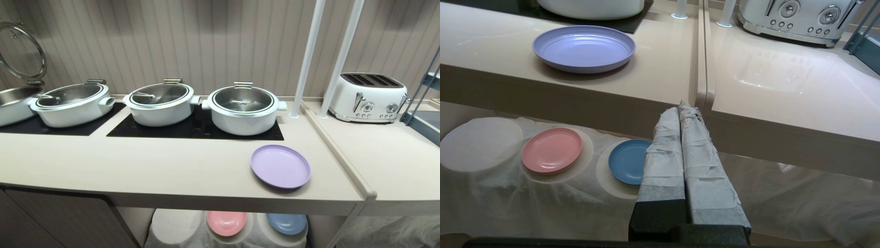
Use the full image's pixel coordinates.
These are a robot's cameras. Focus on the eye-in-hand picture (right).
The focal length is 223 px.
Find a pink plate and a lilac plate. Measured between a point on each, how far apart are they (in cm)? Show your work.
Pink plate: pixel (551, 150), depth ≈ 79.0 cm
Lilac plate: pixel (584, 47), depth ≈ 49.1 cm
Gap across the image ≈ 33.7 cm
Depth gap = 79.0 - 49.1 = 29.9 cm
Total distance = √(gap across the image² + depth gap²) = √(33.7² + 29.9²) = 45.1 cm
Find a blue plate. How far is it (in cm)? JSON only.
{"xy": [627, 161], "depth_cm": 79.0}
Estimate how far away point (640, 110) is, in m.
0.394
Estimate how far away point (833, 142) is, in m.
0.380
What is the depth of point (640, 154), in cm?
81.4
